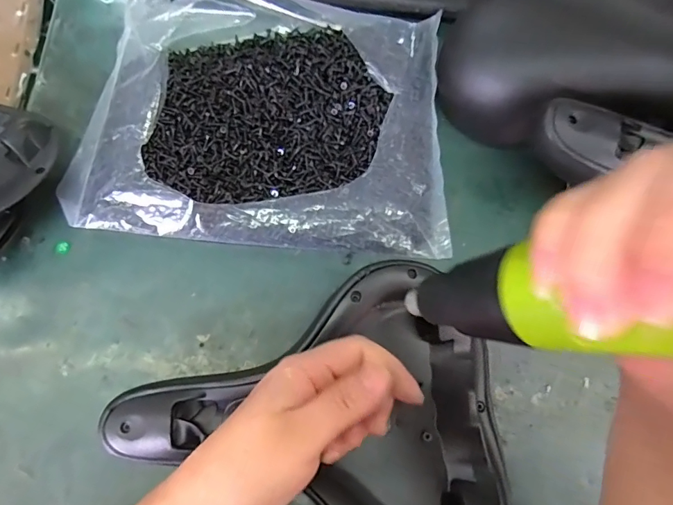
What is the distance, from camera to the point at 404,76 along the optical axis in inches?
15.62

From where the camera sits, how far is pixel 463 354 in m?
0.307

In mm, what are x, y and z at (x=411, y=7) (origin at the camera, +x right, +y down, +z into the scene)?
(67, -224, 425)

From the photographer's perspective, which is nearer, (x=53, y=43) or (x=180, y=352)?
(x=180, y=352)

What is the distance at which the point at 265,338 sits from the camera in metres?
0.340

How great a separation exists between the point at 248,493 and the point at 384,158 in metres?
0.269

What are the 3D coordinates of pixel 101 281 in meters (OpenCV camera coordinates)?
(-0.189, 0.023, 0.340)

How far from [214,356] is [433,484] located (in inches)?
6.81

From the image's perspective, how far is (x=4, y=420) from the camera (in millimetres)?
300

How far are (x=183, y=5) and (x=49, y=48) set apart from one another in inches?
5.37

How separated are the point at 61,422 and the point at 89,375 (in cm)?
3.8

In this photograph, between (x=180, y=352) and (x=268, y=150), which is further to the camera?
(x=268, y=150)

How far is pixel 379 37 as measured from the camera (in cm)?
40.7

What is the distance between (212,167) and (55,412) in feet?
0.728

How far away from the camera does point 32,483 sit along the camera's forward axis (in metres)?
0.289

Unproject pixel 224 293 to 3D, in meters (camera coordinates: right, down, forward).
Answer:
(-0.089, 0.033, 0.346)

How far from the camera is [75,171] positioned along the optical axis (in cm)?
35.2

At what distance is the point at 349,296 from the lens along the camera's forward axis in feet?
0.971

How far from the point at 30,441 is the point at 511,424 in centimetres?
35.7

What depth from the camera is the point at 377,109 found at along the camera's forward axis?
38.7cm
